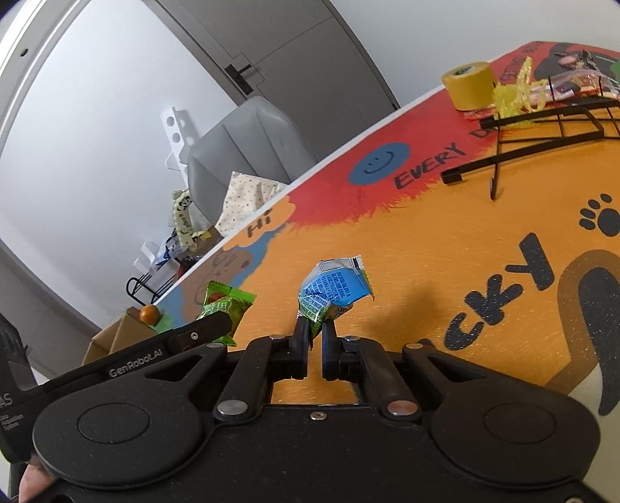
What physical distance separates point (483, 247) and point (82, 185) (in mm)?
2433

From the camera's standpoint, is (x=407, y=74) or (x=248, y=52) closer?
(x=407, y=74)

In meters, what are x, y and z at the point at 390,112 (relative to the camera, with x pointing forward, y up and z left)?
(1.797, 0.999, -0.505)

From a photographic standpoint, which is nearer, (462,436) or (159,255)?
(462,436)

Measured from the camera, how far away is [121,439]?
0.038 meters

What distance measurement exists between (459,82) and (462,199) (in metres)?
0.201

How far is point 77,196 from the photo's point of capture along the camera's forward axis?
163.7cm

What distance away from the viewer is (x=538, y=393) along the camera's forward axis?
2.01 inches

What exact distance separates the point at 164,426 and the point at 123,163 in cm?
217.0

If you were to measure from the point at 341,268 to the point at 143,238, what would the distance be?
2278 mm

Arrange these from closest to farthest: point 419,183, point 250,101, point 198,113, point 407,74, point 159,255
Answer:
point 419,183
point 250,101
point 407,74
point 198,113
point 159,255

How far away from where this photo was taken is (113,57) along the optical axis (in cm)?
119.0

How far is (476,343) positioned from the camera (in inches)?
6.24

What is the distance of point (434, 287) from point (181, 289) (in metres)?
0.471

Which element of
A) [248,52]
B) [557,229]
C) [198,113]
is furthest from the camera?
[198,113]

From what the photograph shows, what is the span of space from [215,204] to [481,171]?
3.073 feet

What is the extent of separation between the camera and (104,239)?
6.205ft

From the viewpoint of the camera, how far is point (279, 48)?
4.735ft

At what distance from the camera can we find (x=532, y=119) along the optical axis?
233mm

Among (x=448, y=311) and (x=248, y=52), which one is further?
(x=248, y=52)

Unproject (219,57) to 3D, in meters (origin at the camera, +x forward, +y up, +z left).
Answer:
(1.399, 1.222, 0.607)

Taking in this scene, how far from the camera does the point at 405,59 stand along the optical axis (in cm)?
116.9

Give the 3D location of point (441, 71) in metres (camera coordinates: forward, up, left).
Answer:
(0.977, 0.793, -0.528)
